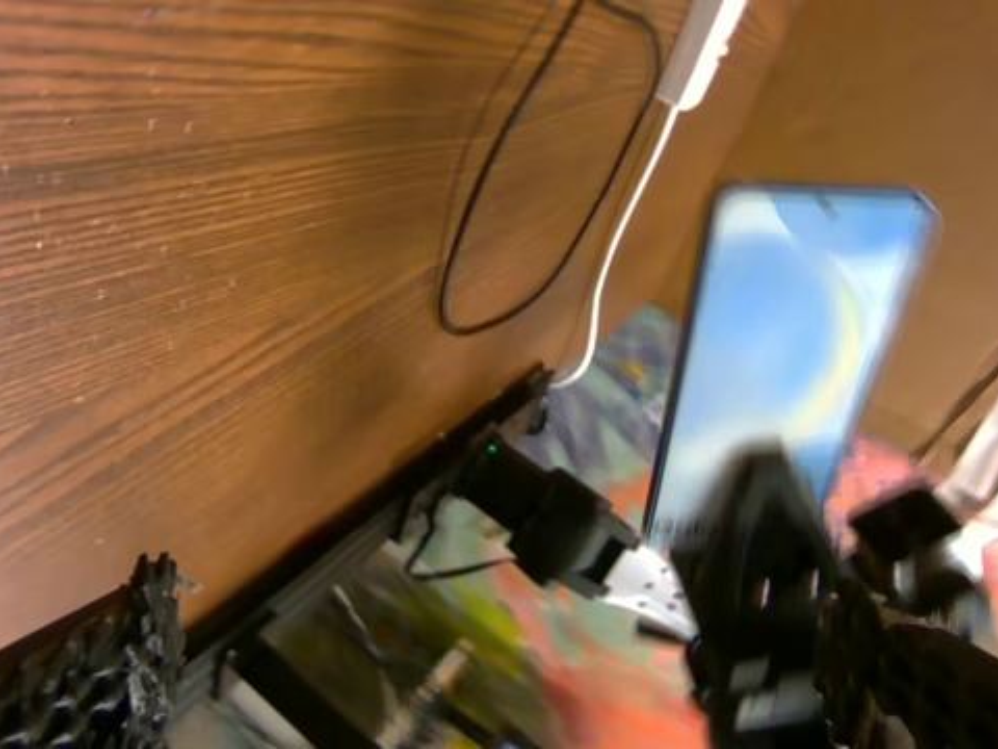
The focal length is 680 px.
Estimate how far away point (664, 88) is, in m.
0.547
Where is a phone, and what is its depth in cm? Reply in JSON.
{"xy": [811, 248], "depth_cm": 22.2}
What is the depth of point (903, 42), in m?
0.773
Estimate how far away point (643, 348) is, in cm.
112.8
